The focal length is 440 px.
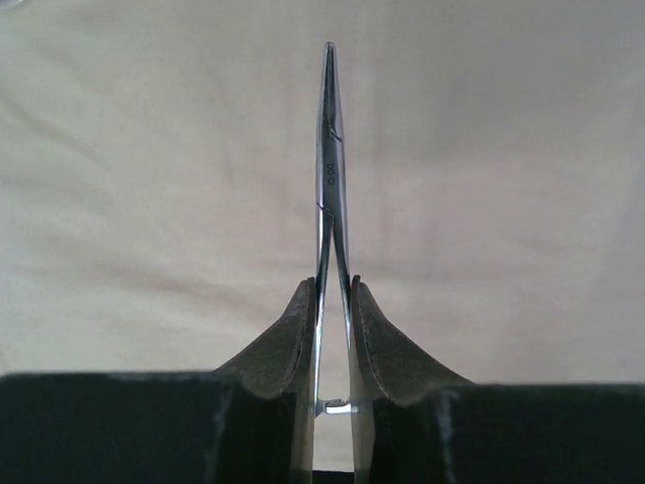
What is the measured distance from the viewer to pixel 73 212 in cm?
20.2

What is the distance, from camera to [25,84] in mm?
177

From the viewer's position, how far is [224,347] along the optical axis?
235 mm

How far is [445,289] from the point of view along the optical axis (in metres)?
0.211

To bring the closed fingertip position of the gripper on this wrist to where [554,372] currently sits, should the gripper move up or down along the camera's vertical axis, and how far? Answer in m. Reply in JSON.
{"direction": "down", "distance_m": 0.055}

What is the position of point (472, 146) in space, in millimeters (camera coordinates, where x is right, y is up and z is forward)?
(62, 40, 179)

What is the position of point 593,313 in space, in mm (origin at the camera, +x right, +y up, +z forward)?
(137, -36, 213)

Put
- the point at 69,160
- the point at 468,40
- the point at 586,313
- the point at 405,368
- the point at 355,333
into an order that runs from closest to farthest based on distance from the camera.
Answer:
the point at 405,368 → the point at 355,333 → the point at 468,40 → the point at 69,160 → the point at 586,313

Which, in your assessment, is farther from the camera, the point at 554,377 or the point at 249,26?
the point at 554,377

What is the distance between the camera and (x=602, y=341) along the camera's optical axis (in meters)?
0.221

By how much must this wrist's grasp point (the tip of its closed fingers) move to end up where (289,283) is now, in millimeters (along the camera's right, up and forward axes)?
(-20, -4, 65)

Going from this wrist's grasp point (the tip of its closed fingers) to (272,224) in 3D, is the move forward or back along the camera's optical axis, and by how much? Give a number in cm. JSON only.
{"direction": "forward", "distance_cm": 5.0}

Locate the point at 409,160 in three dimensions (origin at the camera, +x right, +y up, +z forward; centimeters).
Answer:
(3.7, 3.4, 18.3)

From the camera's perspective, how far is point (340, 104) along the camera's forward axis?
17.1 cm

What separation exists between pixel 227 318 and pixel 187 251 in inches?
1.63

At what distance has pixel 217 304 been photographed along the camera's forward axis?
0.222 m

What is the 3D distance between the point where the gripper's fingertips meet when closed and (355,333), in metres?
0.046

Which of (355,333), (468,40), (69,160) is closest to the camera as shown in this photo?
(355,333)

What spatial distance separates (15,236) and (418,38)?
20.1 cm

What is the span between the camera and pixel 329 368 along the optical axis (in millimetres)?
238

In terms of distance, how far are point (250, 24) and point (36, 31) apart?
0.081 metres

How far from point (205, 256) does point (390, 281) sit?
9.0 centimetres

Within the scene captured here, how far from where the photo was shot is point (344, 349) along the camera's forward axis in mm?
230

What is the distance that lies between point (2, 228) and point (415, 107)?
0.196 m

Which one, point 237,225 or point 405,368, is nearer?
point 405,368

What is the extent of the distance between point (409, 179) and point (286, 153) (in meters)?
0.054
